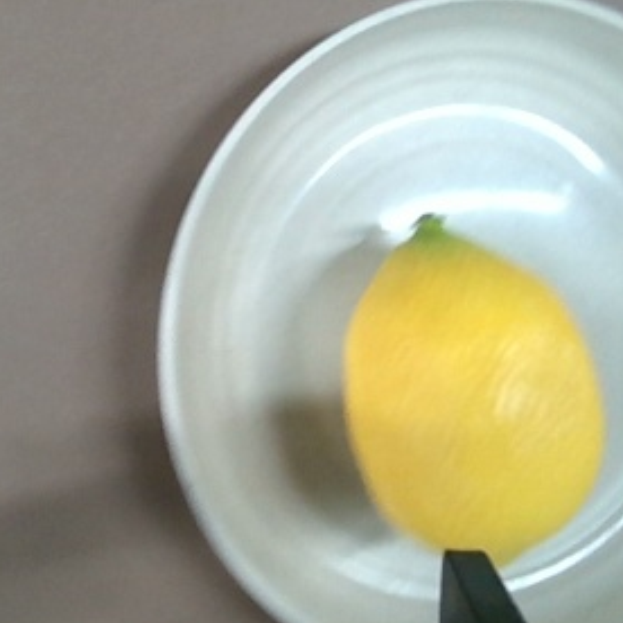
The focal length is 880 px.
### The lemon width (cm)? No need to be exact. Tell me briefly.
Maybe 7 cm.

